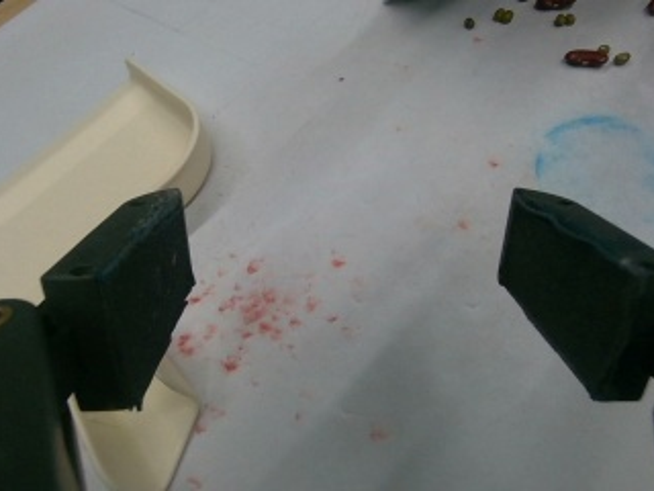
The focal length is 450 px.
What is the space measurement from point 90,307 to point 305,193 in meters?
0.116

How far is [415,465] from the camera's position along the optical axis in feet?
0.402

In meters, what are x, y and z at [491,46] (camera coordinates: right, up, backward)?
(0.073, 0.089, -0.197)

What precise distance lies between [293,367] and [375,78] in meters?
0.134

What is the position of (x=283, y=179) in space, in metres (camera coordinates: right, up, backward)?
(-0.018, 0.028, -0.185)

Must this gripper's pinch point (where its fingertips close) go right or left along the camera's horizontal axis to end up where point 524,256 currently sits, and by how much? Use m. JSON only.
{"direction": "right", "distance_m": 0.039}

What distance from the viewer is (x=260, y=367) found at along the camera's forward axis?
0.147 metres

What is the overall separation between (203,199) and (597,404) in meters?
0.157

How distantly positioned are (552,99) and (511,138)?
0.025 meters

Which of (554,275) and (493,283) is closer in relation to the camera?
(554,275)

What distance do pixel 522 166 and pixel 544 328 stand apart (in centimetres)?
8.8

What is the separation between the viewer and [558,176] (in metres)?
0.157

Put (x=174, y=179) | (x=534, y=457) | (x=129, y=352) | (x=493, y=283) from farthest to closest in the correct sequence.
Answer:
(x=174, y=179) → (x=493, y=283) → (x=534, y=457) → (x=129, y=352)

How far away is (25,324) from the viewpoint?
6.8 cm

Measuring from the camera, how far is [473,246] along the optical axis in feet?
0.496

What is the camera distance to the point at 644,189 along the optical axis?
14.8 cm

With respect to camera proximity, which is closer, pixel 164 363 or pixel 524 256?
pixel 524 256

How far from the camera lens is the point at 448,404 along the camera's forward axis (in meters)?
0.129

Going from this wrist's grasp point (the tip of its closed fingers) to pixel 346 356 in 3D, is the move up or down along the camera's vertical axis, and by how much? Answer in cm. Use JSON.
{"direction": "down", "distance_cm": 4.0}

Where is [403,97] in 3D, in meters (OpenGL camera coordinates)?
(0.033, 0.065, -0.193)

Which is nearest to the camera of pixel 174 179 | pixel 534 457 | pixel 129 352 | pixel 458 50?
pixel 129 352

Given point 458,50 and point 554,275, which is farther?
point 458,50

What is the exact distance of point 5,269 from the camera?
0.195m

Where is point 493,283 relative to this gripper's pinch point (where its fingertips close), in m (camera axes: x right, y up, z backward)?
(0.050, -0.017, -0.036)

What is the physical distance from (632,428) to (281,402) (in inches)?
3.84

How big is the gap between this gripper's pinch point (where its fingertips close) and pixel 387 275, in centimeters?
5.1

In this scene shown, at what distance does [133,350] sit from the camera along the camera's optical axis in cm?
7.9
